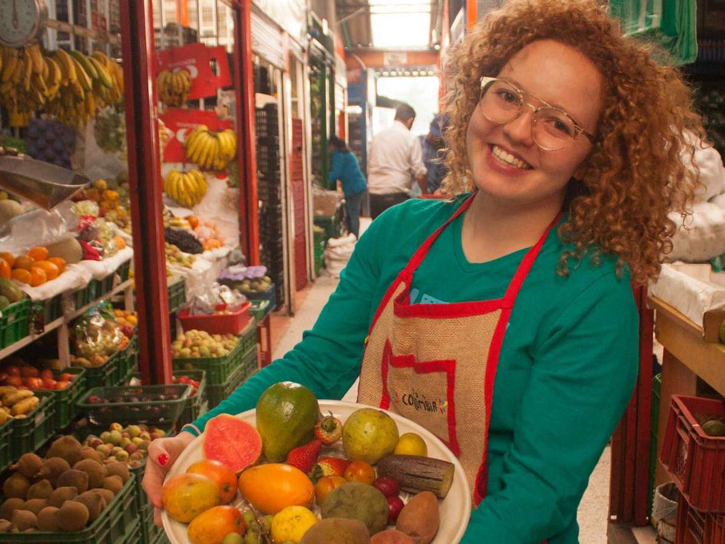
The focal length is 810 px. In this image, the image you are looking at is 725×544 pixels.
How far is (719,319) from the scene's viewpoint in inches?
108

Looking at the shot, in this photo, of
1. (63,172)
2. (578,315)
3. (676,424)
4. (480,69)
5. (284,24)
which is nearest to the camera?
(578,315)

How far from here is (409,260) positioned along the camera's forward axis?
163 cm

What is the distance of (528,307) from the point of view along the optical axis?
1.43m

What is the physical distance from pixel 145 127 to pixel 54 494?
1.73 metres

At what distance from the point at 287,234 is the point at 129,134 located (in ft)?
14.0

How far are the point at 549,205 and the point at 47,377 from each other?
281 cm

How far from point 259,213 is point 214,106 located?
1.23 metres

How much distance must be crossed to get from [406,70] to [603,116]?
75.9ft

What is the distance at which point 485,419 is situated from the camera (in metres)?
1.46

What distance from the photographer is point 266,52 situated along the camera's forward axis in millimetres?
7025

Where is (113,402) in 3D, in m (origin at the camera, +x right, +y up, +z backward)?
(-1.14, -0.60, -3.76)

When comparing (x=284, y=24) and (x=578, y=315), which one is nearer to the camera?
(x=578, y=315)

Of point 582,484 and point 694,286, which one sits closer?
point 582,484

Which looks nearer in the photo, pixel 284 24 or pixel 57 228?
pixel 57 228

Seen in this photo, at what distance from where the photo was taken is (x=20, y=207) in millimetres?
3943

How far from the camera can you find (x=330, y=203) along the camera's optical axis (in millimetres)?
10971

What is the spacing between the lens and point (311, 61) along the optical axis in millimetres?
11702

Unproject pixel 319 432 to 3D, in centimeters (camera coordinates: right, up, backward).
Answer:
(-8, -28, -143)

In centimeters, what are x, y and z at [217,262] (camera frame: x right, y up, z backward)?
(-109, 7, -611)

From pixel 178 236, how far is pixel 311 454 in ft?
14.8

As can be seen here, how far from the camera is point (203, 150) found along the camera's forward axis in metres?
6.52

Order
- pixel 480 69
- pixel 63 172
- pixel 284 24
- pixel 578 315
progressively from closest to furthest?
1. pixel 578 315
2. pixel 480 69
3. pixel 63 172
4. pixel 284 24
